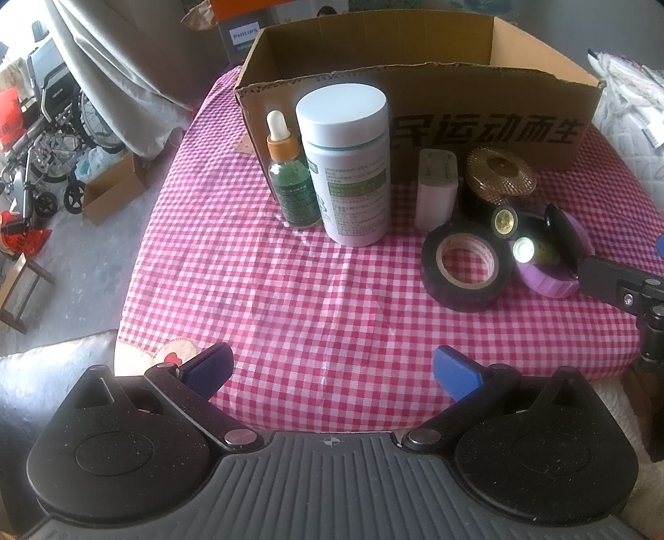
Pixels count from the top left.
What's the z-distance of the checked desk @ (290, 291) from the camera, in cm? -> 21.4 cm
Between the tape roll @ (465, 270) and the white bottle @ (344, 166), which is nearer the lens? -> the white bottle
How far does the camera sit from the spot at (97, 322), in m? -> 0.782 m
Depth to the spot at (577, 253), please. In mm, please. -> 160 mm
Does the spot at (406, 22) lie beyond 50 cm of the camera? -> no
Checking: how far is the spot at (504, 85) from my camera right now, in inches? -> 6.6 in
